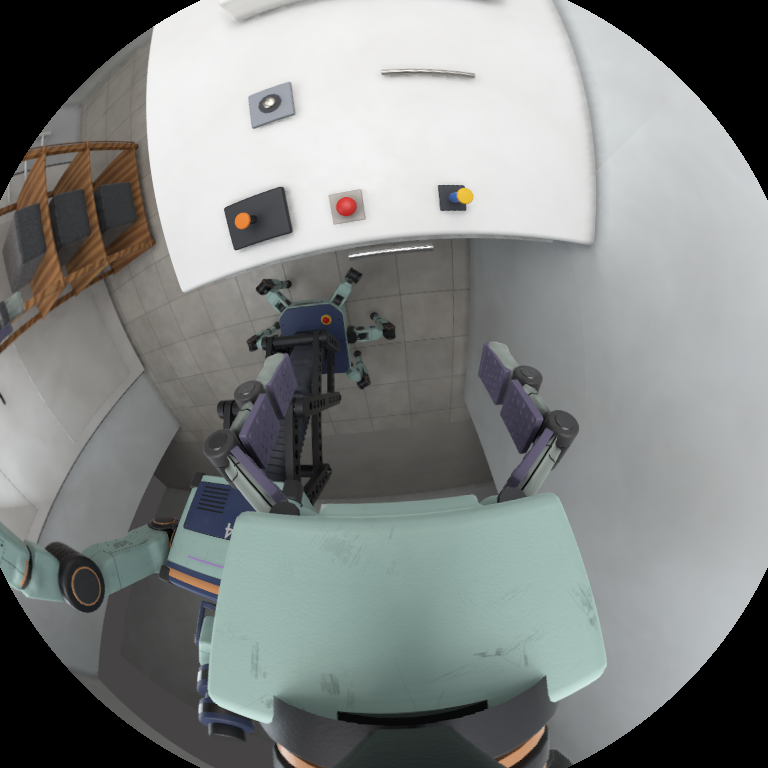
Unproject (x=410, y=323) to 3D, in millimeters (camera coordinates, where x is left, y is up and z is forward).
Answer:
(-153, 349, 1447)

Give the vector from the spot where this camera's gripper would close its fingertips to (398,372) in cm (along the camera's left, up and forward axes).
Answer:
(-9.2, 6.3, 151.7)

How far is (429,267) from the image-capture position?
49.00 inches

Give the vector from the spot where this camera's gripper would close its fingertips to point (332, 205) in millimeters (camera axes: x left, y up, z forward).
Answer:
(88, 287, 212)

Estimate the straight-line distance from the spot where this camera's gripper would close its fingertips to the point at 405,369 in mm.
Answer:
1513

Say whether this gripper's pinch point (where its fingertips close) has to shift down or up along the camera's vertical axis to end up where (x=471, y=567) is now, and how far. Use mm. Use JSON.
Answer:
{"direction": "down", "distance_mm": 46}

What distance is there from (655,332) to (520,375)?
45.8 cm

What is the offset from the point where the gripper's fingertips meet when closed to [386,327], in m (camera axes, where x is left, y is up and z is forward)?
(-0.010, 0.255, 1.053)

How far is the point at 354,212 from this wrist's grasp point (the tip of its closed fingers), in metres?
0.350

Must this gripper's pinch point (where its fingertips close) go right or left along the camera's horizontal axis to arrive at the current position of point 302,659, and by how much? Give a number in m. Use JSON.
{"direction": "left", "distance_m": 0.015}

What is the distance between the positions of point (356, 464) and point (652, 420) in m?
2.229

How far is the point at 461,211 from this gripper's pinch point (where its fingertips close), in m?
0.389

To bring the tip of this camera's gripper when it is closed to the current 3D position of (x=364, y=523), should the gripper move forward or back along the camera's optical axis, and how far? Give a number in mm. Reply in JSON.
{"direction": "back", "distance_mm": 93}

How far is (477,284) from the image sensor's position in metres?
1.190

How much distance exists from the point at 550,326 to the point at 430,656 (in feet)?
2.651

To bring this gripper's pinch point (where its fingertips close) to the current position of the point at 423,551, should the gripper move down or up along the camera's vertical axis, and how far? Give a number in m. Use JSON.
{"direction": "down", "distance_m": 0.043}

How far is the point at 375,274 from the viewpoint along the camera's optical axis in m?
1.264

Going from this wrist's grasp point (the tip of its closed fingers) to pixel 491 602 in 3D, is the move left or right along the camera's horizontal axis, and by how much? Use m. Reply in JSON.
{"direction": "right", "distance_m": 0.017}

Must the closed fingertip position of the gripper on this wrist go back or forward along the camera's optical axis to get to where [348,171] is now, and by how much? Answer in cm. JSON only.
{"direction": "forward", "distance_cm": 17.8}

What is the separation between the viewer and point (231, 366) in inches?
61.93
